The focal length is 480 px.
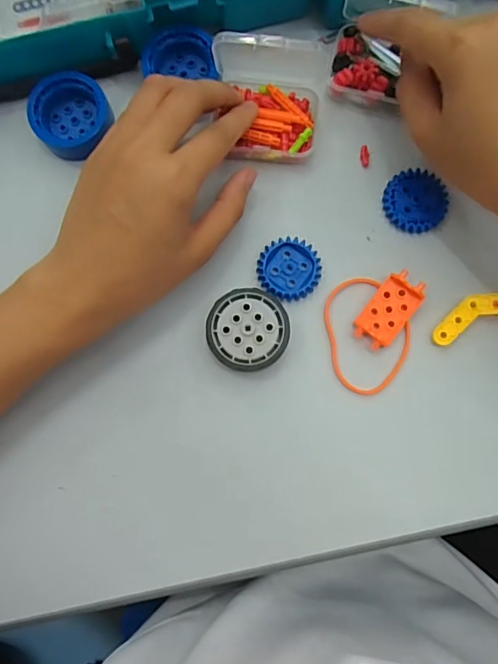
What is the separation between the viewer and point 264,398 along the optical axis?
0.300m

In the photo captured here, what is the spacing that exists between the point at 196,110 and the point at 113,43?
0.279 feet

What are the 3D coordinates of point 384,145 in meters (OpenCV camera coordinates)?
(0.087, -0.120, 0.310)

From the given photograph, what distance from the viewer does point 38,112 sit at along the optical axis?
0.300 metres

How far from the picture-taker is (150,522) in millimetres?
296

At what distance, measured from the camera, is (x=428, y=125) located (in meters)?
0.255

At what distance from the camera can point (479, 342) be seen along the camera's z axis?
0.296 meters

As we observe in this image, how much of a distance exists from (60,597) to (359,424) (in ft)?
0.684

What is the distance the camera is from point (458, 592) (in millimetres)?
374

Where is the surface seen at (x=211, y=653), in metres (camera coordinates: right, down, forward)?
(-0.019, 0.163, 0.243)

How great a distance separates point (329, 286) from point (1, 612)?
10.96 inches

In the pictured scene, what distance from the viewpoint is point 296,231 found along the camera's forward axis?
305mm

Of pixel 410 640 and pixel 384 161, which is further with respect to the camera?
pixel 384 161

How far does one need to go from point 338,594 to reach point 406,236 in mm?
242

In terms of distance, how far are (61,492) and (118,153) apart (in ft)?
0.661

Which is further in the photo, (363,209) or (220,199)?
(363,209)

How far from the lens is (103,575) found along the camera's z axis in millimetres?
292

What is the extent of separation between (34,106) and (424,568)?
443mm

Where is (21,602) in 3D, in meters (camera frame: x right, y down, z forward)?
(-0.136, 0.162, 0.287)

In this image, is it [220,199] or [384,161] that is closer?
[220,199]

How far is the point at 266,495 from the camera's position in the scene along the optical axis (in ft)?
0.960
